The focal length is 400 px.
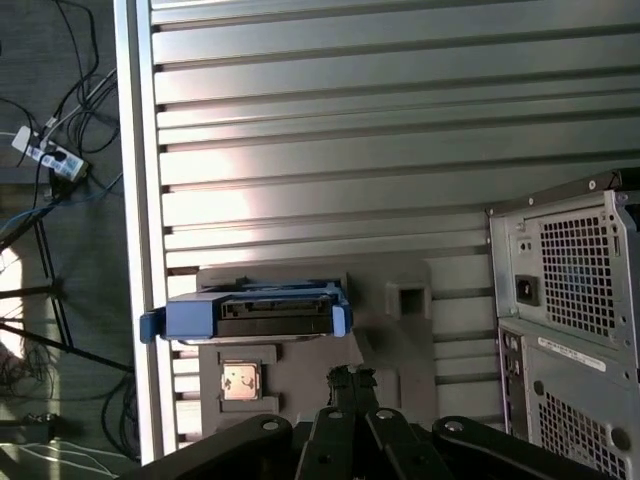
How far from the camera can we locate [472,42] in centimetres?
37.6

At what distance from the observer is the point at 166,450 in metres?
0.37

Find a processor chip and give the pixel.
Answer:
(240, 380)

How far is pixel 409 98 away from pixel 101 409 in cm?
132.2

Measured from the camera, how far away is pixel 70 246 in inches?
48.63

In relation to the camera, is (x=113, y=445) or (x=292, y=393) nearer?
(x=292, y=393)

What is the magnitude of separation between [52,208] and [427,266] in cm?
117.9

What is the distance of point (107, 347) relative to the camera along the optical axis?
1.23 metres

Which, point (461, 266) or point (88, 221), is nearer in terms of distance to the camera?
point (461, 266)

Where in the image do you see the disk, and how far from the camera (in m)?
[255, 311], 0.220 m

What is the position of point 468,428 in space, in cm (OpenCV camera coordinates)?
(4.1, 5.0, 10.8)

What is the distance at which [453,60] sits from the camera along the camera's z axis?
0.38 meters

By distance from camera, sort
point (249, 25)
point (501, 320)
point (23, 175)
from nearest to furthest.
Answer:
point (501, 320), point (249, 25), point (23, 175)

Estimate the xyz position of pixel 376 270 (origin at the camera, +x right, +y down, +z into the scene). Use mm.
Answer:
(53, 24, 369)

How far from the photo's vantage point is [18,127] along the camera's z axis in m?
1.24

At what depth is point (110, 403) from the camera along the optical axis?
4.025 ft

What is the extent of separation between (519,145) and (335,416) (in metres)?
0.35

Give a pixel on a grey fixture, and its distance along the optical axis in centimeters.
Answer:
(401, 330), 36.6 centimeters

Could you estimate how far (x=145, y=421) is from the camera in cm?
37.6

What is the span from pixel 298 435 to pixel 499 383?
1.041 ft
